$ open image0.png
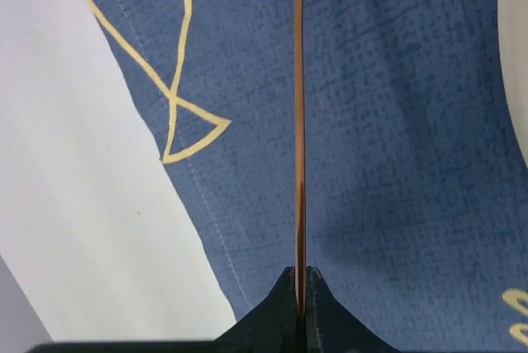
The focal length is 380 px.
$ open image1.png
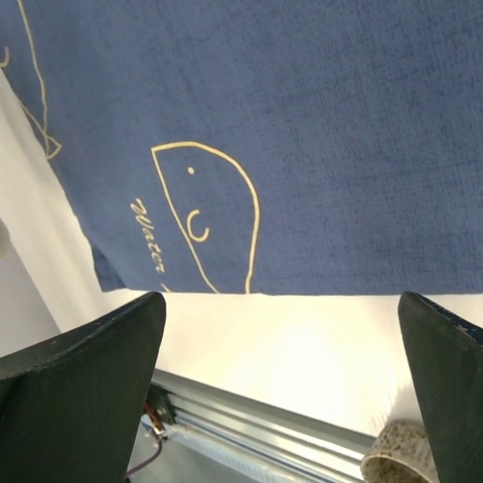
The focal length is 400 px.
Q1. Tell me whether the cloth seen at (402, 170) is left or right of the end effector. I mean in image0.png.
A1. right

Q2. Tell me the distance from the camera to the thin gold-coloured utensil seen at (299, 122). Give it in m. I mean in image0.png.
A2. 0.138 m

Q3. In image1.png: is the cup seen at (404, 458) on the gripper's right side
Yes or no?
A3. yes

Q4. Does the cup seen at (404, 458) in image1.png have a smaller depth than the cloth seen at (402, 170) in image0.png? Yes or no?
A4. no

